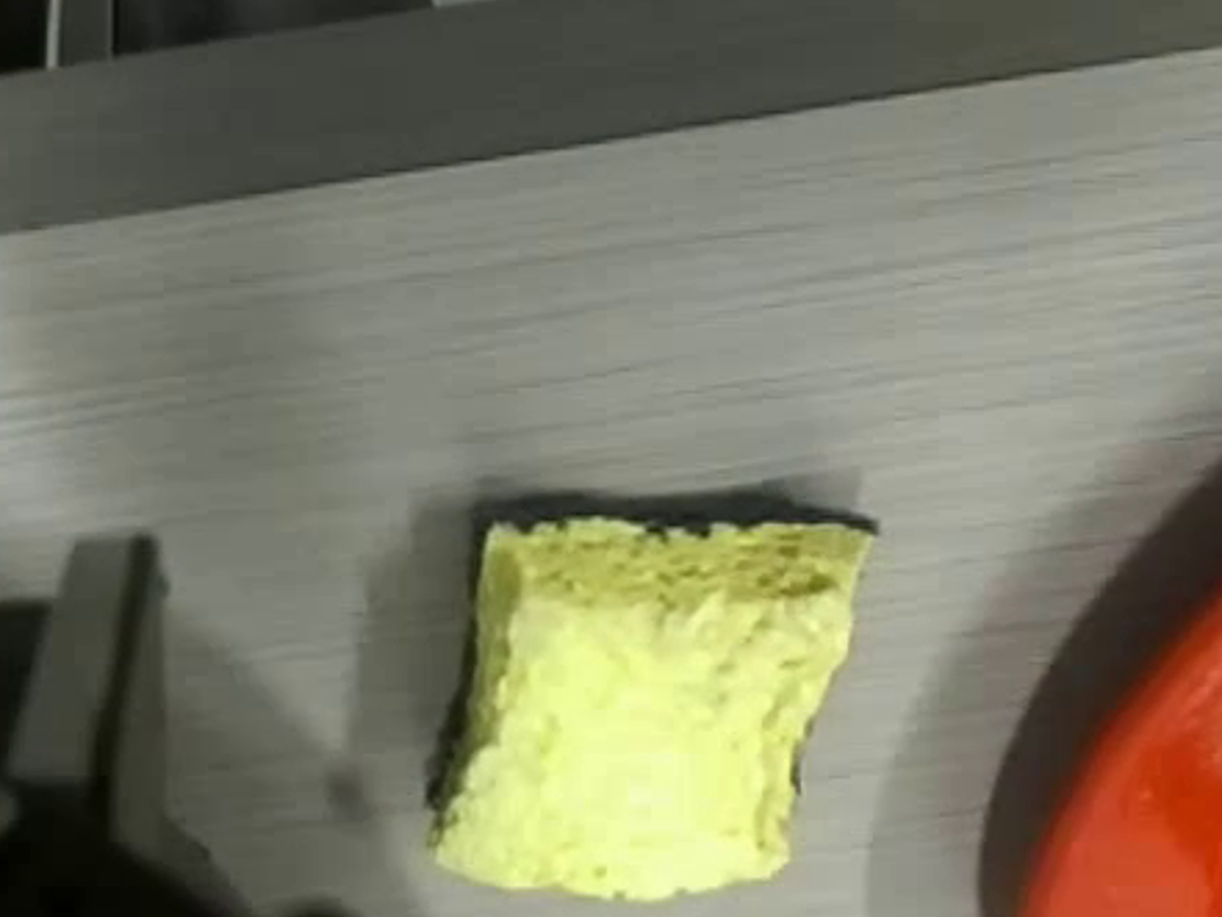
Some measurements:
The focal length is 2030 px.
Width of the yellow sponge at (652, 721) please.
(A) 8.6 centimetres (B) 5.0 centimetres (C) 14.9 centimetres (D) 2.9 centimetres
(B) 5.0 centimetres

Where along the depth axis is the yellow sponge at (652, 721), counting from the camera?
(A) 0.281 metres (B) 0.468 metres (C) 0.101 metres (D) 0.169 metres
(A) 0.281 metres

